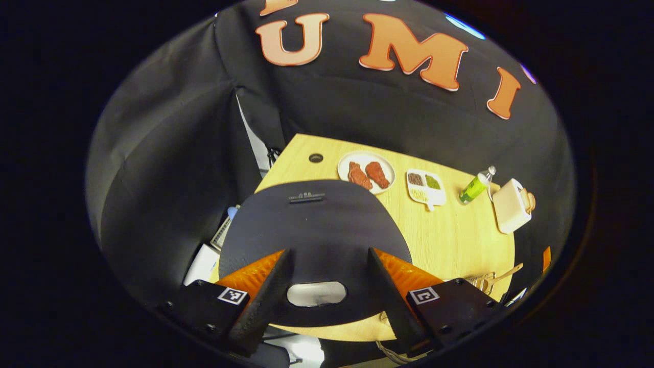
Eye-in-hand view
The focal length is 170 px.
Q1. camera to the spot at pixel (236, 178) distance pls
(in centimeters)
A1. 103.4

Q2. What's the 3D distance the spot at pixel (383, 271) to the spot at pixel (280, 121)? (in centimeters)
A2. 90.9

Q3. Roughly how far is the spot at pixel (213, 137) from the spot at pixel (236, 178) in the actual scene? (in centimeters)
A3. 44.0

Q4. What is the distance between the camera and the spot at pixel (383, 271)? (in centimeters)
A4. 10.3

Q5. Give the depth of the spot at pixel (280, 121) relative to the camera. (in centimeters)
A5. 81.0

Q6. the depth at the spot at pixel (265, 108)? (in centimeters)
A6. 75.8

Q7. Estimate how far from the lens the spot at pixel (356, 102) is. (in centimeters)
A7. 53.4

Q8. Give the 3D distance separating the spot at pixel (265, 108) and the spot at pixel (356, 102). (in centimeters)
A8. 51.8

